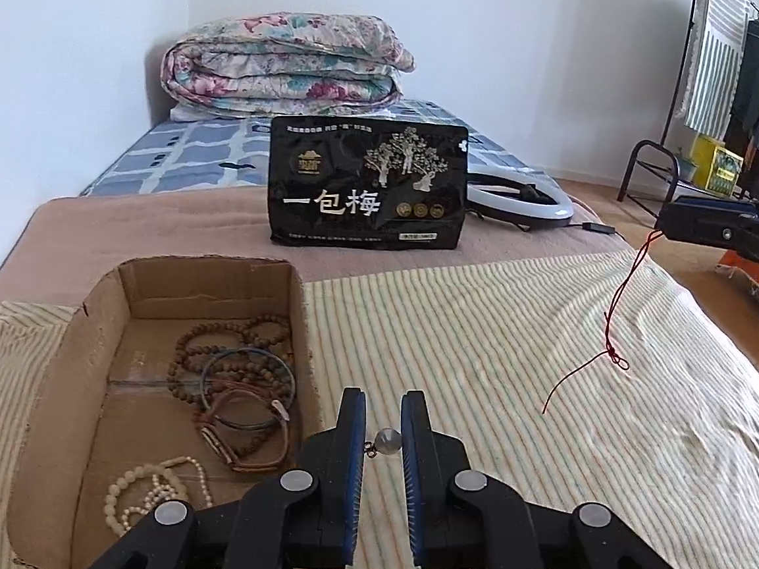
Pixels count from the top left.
Q: From the cardboard box at pixel (106, 413), is the striped cloth at pixel (702, 119) down or up in the frame?
A. up
B. down
A: A
Q: The cardboard box at pixel (106, 413) is the target. Which way does the black snack bag at pixel (347, 182) have to move in the image to reach it, right or left?
A. right
B. left
A: B
Q: To reach the cardboard box at pixel (106, 413), which way would the clothes rack at pixel (669, 173) need to slide across the image, right or left?
A. right
B. left
A: B
Q: With the gripper camera view in mind, would the black snack bag at pixel (347, 182) be wider than 10 centimeters?
A. Yes
B. No
A: A
